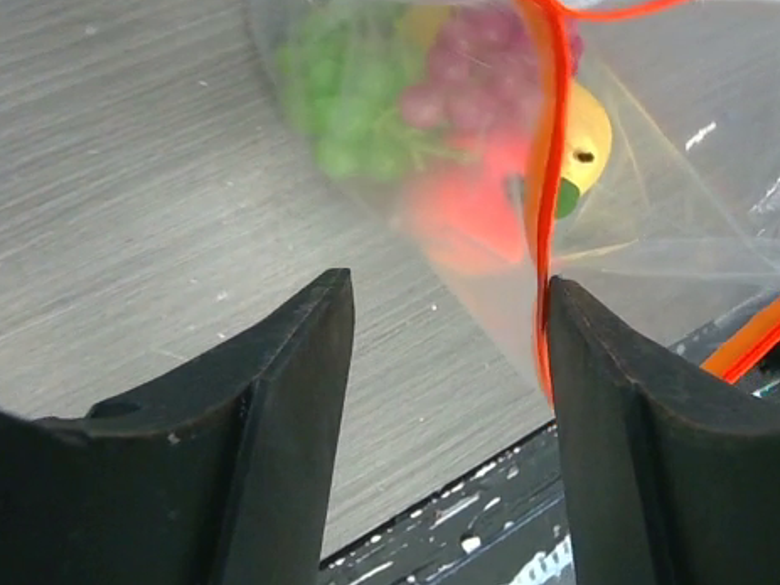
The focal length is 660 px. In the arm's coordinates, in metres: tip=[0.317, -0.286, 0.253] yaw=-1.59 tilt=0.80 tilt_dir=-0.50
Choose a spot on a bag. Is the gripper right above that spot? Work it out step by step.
Bag: pixel (735, 169)
Spot straight below the gripper: (266, 168)
Gap right in the picture ≈ 0.346 m
Gap up in the picture ≈ -0.016 m
Picture right, in the arm's axes = (cos(yaw), sin(yaw)) = (cos(-1.59), sin(-1.59)) = (-0.019, -1.000)
Picture up, in the arm's axes = (-sin(yaw), cos(yaw)) = (1.000, -0.019)
Move = gap right × picture right + gap up × picture up = 0.346 × (-0.019, -1.000) + (-0.016) × (1.000, -0.019) = (-0.023, -0.346) m
Target = tip + move = (0.317, -0.286) + (-0.023, -0.346) = (0.294, -0.632) m
Length of the move = √((-0.023)² + (-0.346)²) = 0.347 m
Lined up (within 0.02 m)? 0.347 ≥ 0.02, so no
